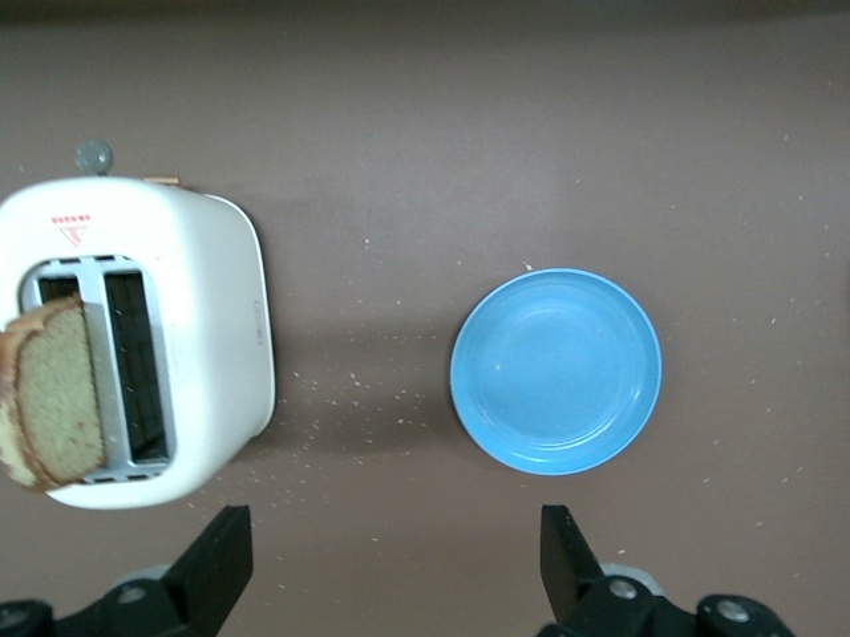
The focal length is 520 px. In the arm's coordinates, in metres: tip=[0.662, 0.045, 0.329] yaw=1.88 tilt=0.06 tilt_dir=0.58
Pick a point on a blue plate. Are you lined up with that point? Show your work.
Blue plate: pixel (555, 358)
Going straight down, the gripper lands at: (413, 337)
Error right in the picture ~ 0.138 m
Error up in the picture ~ -0.023 m
Picture right, in the arm's axes = (cos(yaw), sin(yaw)) = (cos(1.88), sin(1.88)) = (-0.304, 0.953)
Picture up, in the arm's axes = (-sin(yaw), cos(yaw)) = (-0.953, -0.304)
Move = error right * picture right + error up * picture up = 0.138 * (-0.304, 0.953) + (-0.023) * (-0.953, -0.304) = (-0.020, 0.139) m
Target = tip + move = (0.662, 0.045) + (-0.020, 0.139) = (0.642, 0.184) m
Distance to move = sqrt((-0.020)**2 + 0.139**2) = 0.140 m
Lined up (within 0.02 m)? 0.140 >= 0.02, so no
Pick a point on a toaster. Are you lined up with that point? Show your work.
Toaster: pixel (161, 259)
Going straight down, the gripper lands at: (413, 337)
Error right in the picture ~ -0.155 m
Error up in the picture ~ 0.081 m
Picture right, in the arm's axes = (cos(yaw), sin(yaw)) = (cos(1.88), sin(1.88)) = (-0.304, 0.953)
Picture up, in the arm's axes = (-sin(yaw), cos(yaw)) = (-0.953, -0.304)
Move = error right * picture right + error up * picture up = -0.155 * (-0.304, 0.953) + 0.081 * (-0.953, -0.304) = (-0.030, -0.172) m
Target = tip + move = (0.662, 0.045) + (-0.030, -0.172) = (0.632, -0.127) m
Distance to move = sqrt((-0.030)**2 + (-0.172)**2) = 0.175 m
Lined up (within 0.02 m)? 0.175 >= 0.02, so no
